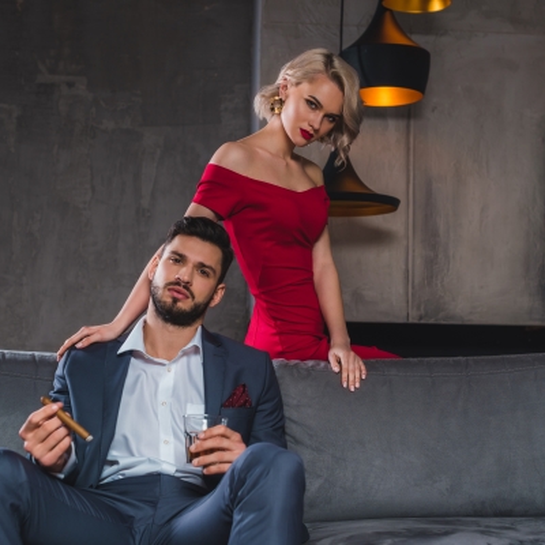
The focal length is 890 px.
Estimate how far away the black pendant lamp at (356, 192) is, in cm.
396.1
